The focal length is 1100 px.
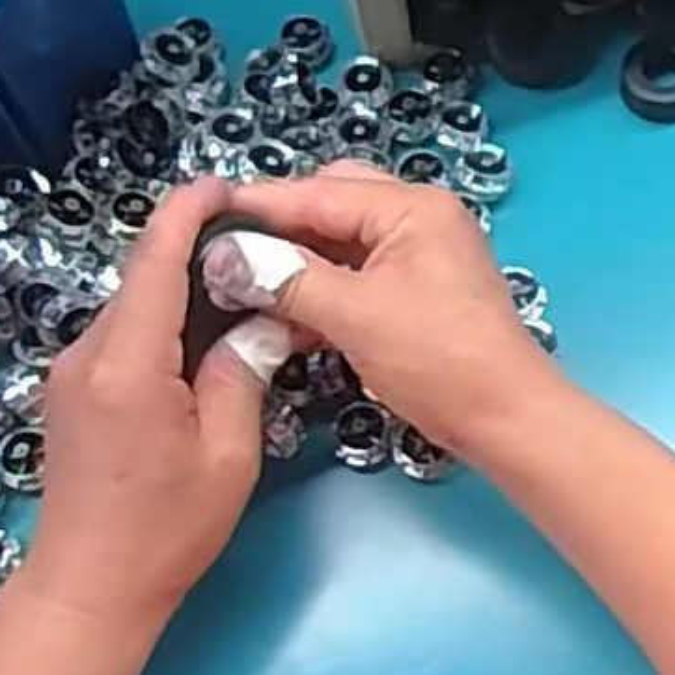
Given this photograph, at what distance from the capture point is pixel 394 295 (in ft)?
1.15

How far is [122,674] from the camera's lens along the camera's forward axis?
0.37 metres

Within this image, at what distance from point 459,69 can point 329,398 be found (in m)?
0.17

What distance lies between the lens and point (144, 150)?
1.643ft

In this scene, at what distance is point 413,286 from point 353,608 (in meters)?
0.15

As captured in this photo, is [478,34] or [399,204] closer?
[399,204]

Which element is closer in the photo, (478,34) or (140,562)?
(140,562)

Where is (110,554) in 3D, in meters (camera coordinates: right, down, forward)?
(-0.071, 0.070, 0.357)

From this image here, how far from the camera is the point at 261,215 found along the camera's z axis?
0.39m

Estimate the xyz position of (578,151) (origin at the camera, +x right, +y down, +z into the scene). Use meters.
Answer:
(0.108, -0.082, 0.485)

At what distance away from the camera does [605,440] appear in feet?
1.14

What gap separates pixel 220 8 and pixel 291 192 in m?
0.32

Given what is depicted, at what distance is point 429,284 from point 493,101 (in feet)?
0.59

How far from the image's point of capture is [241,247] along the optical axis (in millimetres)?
362

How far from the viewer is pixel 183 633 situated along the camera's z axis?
0.42 metres

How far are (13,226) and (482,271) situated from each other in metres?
0.21

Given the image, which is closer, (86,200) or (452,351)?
(452,351)

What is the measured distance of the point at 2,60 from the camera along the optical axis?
446 mm

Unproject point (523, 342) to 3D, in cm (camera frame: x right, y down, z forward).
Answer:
(6.0, 0.2, 34.9)

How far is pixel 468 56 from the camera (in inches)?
19.86

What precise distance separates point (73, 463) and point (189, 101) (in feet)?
0.68
